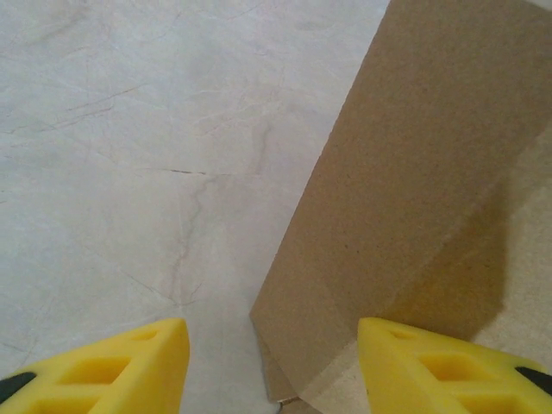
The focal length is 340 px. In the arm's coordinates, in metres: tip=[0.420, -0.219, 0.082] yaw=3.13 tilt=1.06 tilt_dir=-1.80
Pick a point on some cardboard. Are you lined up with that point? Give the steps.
Cardboard: pixel (420, 226)
Spot straight below the gripper: (220, 364)
Gap right in the image ≈ 0.017 m
Gap up in the image ≈ 0.015 m
Image right, in the arm's axes = (cos(yaw), sin(yaw)) = (cos(3.13), sin(3.13)) = (-1.000, 0.012)
Image up, in the arm's axes = (-sin(yaw), cos(yaw)) = (-0.012, -1.000)
Move = gap right × image right + gap up × image up = 0.017 × (-1.000, 0.012) + 0.015 × (-0.012, -1.000) = (-0.017, -0.015) m
Target = tip + move = (0.420, -0.219) + (-0.017, -0.015) = (0.403, -0.234) m
Distance to move = √((-0.017)² + (-0.015)²) = 0.023 m
Lined up (within 0.02 m)? 0.023 ≥ 0.02, so no
